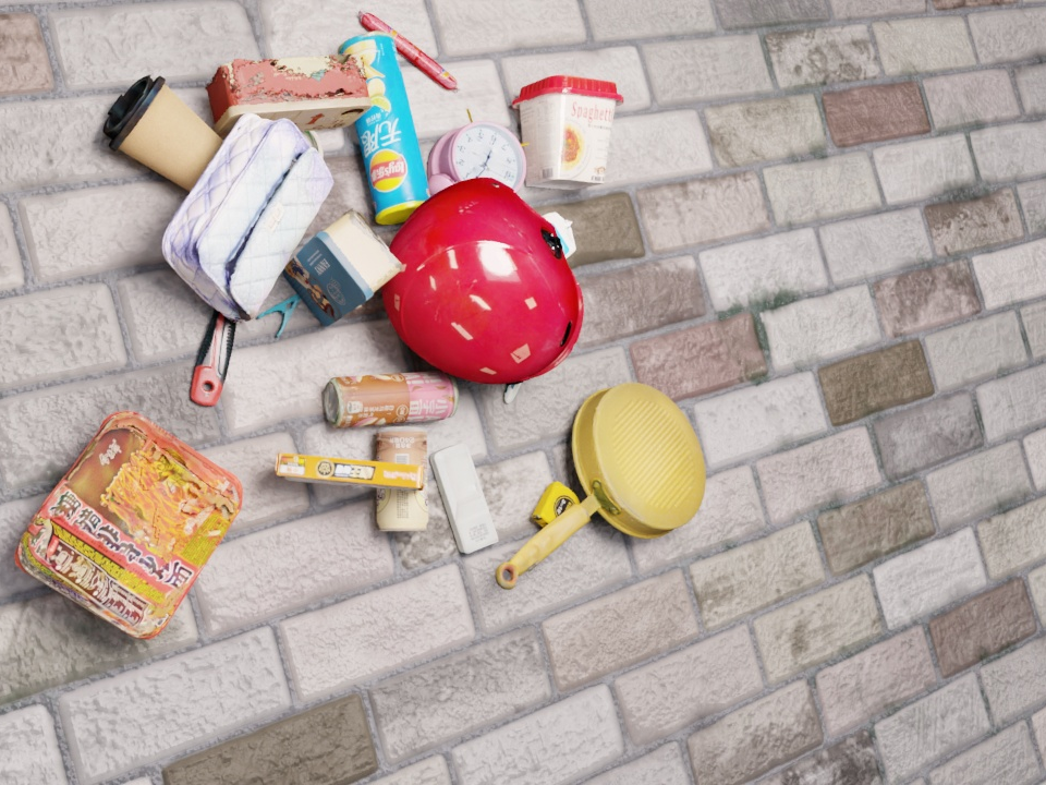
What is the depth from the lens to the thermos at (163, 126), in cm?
106.6
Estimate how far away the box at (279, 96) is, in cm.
110.3
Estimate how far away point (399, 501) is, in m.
1.101
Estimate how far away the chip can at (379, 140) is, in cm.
117.3
